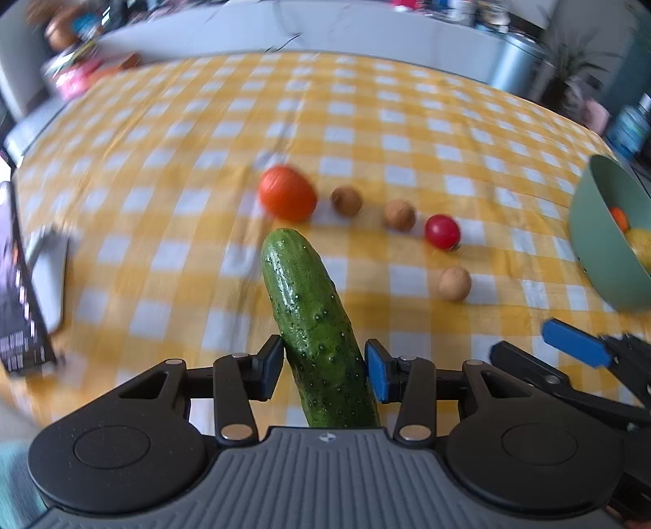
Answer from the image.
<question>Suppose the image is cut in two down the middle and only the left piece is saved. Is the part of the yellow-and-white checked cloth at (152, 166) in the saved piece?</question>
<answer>yes</answer>
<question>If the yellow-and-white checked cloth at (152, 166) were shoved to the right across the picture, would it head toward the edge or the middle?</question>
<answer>the middle</answer>
